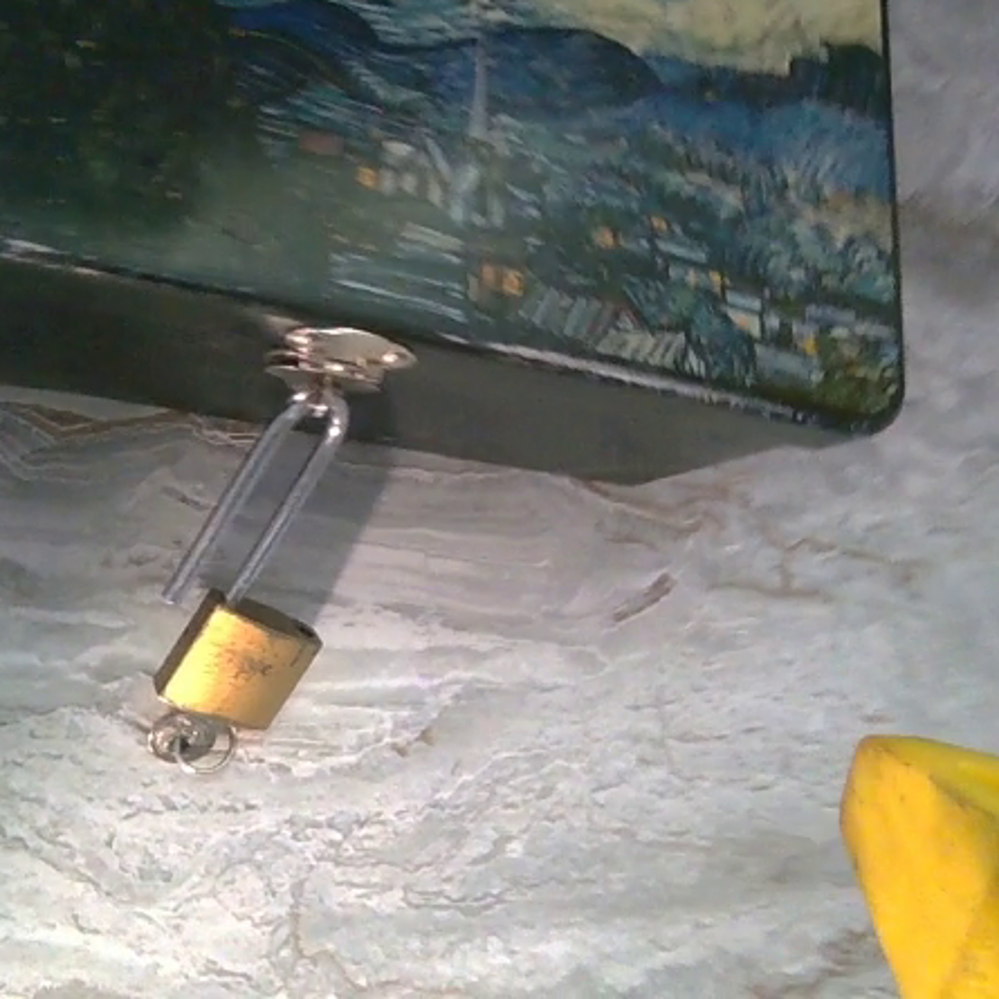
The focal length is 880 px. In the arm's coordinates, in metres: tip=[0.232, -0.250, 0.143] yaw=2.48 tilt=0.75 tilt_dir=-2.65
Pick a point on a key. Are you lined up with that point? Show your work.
Key: at (194, 739)
Spot straight below the gripper: (212, 725)
Error right in the picture: about -0.002 m
Error up in the picture: about -0.004 m
Picture right, in the arm's axes = (cos(yaw), sin(yaw)) = (cos(2.48), sin(2.48)) = (-0.789, 0.614)
Picture up, in the arm's axes = (-sin(yaw), cos(yaw)) = (-0.614, -0.789)
Move = error right * picture right + error up * picture up = -0.002 * (-0.789, 0.614) + (-0.004) * (-0.614, -0.789) = (0.004, 0.002) m
Target = tip + move = (0.232, -0.250) + (0.004, 0.002) = (0.236, -0.248) m
Distance to move = sqrt(0.004^2 + 0.002^2) = 0.004 m
Lined up (within 0.02 m)? 0.004 < 0.02, so yes
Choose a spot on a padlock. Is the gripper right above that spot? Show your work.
Padlock: at (239, 661)
Spot straight below the gripper: (212, 725)
Error right in the picture: about 0.004 m
Error up in the picture: about 0.014 m
Picture right, in the arm's axes = (cos(yaw), sin(yaw)) = (cos(2.48), sin(2.48)) = (-0.789, 0.614)
Picture up, in the arm's axes = (-sin(yaw), cos(yaw)) = (-0.614, -0.789)
Move = error right * picture right + error up * picture up = 0.004 * (-0.789, 0.614) + 0.014 * (-0.614, -0.789) = (-0.012, -0.009) m
Target = tip + move = (0.232, -0.250) + (-0.012, -0.009) = (0.220, -0.259) m
Distance to move = sqrt((-0.012)^2 + (-0.009)^2) = 0.015 m
Lined up (within 0.02 m)? 0.015 < 0.02, so yes
